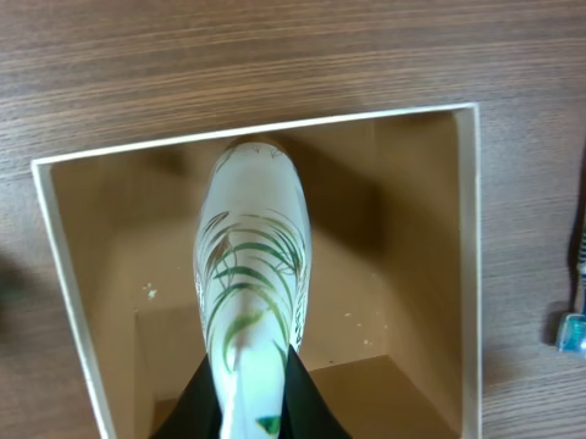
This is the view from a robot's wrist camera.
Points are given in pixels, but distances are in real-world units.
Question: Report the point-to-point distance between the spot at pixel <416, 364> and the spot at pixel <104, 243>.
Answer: 222 millimeters

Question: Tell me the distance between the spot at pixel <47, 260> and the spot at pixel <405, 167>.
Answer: 235 millimeters

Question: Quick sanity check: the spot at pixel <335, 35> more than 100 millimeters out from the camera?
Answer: yes

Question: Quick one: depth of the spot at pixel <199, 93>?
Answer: 245 millimeters

